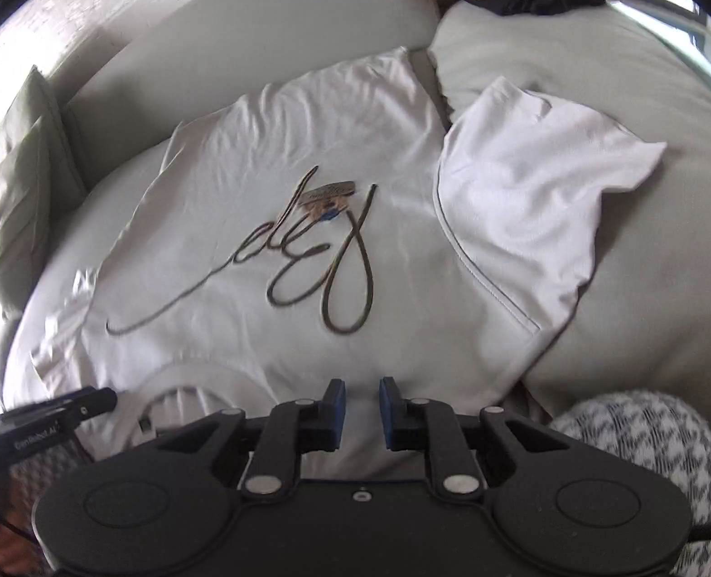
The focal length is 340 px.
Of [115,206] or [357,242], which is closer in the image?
[357,242]

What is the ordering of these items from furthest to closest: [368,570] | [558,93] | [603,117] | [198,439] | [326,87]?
[326,87] → [558,93] → [603,117] → [198,439] → [368,570]

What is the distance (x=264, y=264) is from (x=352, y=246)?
0.221ft

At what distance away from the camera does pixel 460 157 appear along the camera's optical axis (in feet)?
0.782

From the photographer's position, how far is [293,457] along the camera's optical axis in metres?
0.064

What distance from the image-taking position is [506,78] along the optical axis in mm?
226

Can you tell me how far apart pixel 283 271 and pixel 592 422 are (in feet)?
0.677

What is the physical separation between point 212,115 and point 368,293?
504mm

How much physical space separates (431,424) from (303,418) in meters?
0.036

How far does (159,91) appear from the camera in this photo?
0.524 meters

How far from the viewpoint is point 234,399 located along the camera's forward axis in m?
0.179

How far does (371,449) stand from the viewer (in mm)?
149

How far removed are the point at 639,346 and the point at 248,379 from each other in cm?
21.2

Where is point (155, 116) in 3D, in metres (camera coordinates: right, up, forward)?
(-0.422, 0.372, 0.557)

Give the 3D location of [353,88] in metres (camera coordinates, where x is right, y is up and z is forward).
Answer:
(-0.004, 0.266, 0.392)

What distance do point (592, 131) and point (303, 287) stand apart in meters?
0.229

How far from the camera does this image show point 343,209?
10.15 inches

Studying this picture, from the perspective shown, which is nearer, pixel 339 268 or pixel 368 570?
pixel 368 570

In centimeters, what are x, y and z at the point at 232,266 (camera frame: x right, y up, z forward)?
(-9.8, 1.8, 25.6)

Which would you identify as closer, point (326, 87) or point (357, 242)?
point (357, 242)

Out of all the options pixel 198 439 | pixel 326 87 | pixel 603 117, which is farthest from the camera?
pixel 326 87

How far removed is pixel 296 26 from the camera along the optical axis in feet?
1.438

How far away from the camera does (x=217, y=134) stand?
45.3 centimetres
